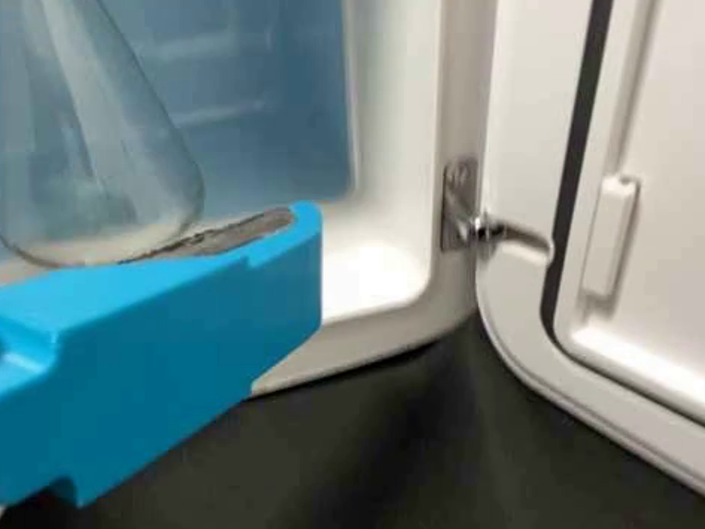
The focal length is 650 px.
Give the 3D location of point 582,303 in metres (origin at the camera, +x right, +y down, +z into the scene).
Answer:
(0.068, 0.012, 0.196)

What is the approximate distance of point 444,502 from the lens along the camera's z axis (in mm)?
192

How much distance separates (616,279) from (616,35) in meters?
0.07

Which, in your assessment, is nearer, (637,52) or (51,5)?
(637,52)

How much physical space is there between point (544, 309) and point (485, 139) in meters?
0.06

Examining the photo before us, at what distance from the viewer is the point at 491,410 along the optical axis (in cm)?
22.1

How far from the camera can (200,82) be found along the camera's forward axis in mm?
374

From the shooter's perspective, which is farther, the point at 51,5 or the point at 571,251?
the point at 51,5

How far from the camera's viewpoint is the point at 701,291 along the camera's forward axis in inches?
6.75

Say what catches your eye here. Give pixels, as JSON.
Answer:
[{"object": "flask", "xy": [84, 133]}]

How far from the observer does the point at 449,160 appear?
0.694 feet

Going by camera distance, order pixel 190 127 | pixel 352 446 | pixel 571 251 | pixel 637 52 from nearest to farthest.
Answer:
pixel 637 52 < pixel 571 251 < pixel 352 446 < pixel 190 127

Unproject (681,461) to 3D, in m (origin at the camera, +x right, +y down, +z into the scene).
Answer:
(0.094, 0.057, 0.189)

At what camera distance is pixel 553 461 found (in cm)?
20.2

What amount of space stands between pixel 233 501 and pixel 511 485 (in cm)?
8.5

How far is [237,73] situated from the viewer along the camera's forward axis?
37.8 cm

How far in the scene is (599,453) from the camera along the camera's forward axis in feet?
0.67
